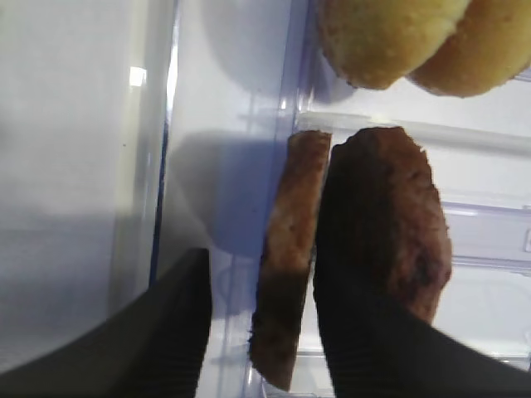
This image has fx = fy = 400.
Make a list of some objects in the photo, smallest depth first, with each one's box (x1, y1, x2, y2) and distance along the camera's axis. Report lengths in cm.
dark brown bread: [250, 131, 331, 391]; 10.8 cm
yellow potato: [411, 0, 531, 97]; 11.9 cm
dark brown bread: [316, 127, 451, 323]; 12.5 cm
clear plastic container: [0, 0, 176, 372]; 17.8 cm
clear plastic container: [220, 1, 531, 398]; 21.4 cm

